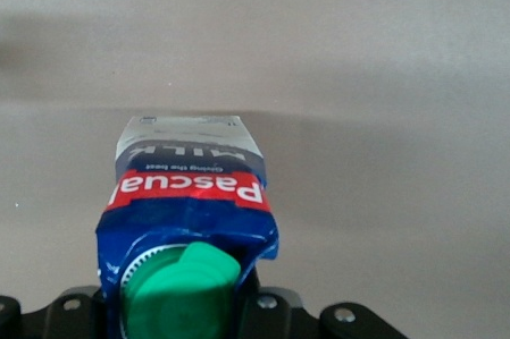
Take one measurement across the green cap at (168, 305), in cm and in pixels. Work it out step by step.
Real size ≈ 2.8 cm
Endpoints: (123, 295), (228, 318)
Size in pixels = sqrt((228 - 123)^2 + (318 - 295)^2) = 107 px
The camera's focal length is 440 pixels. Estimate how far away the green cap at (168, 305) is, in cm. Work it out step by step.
Distance from the camera = focal length * real size / size in pixels = 440 * 2.8 / 107 = 11.5 cm
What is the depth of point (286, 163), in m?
0.40
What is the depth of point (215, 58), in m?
0.38
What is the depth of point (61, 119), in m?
0.39
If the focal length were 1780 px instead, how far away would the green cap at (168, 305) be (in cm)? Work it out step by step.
Distance from the camera = focal length * real size / size in pixels = 1780 * 2.8 / 107 = 46.6 cm
